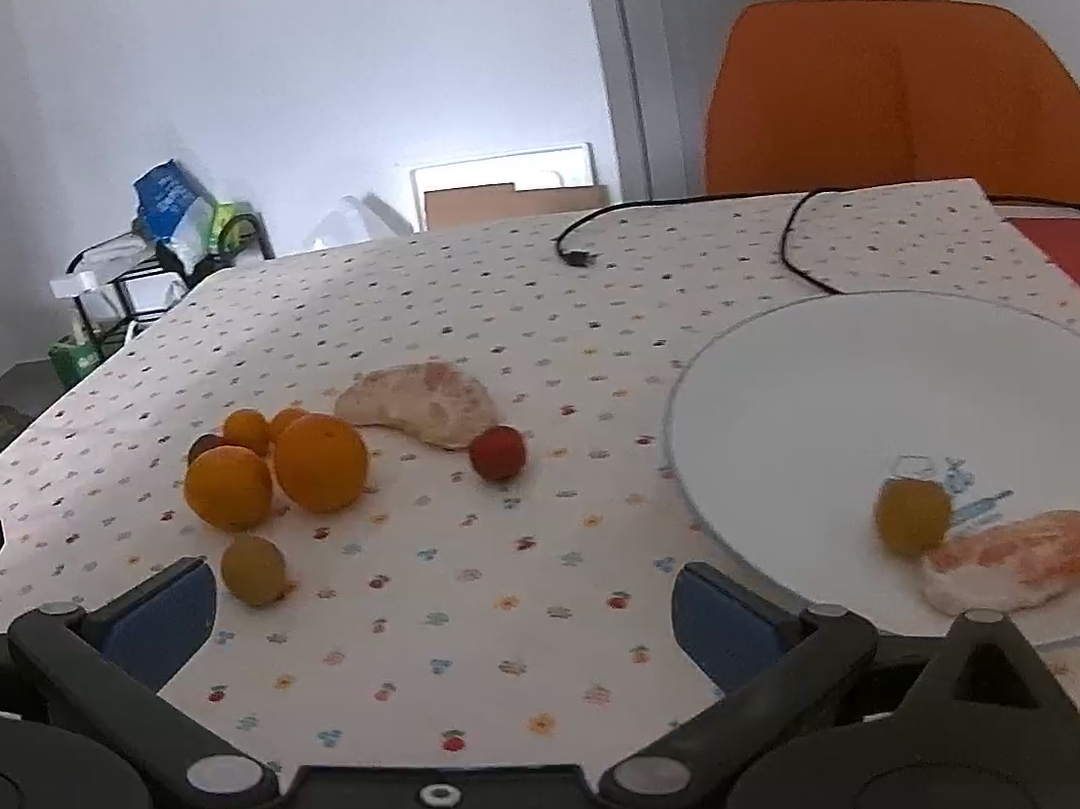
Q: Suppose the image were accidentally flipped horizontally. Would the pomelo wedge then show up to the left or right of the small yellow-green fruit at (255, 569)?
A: Left
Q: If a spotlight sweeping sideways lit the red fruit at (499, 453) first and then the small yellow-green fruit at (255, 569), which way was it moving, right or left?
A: Left
